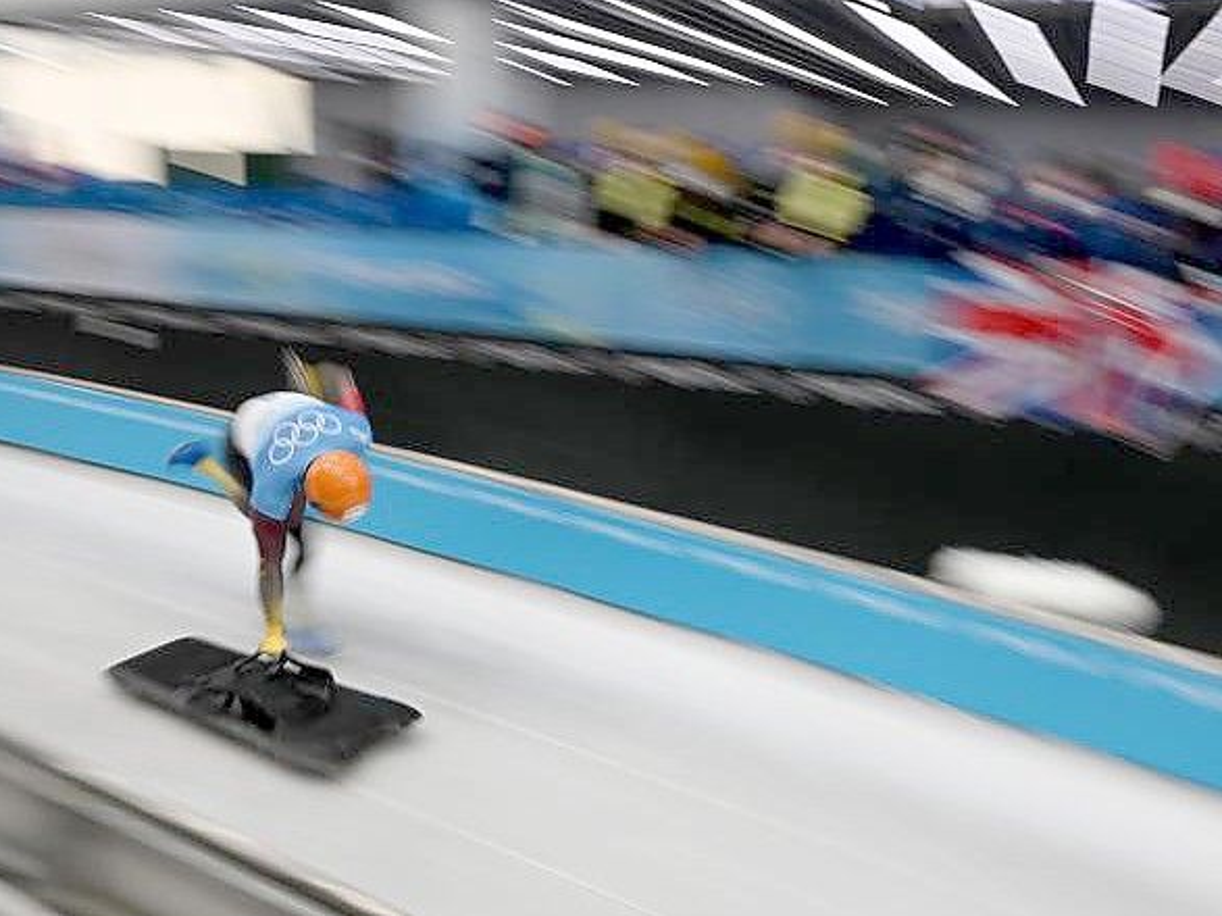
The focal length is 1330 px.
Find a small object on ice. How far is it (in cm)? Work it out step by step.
Position in the image: (265, 702)
Edge pixels: (113, 667), (396, 733)
Span in the image = √((396 − 113)² + (733 − 667)²) = 291 px
Real span ≈ 93.0 cm
Depth = focal length × real span / span in the image = 1330 × 93.0 / 291 = 425.1 cm
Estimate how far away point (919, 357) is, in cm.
420.5
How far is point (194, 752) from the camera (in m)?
4.11
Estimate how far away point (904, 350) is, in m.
4.23
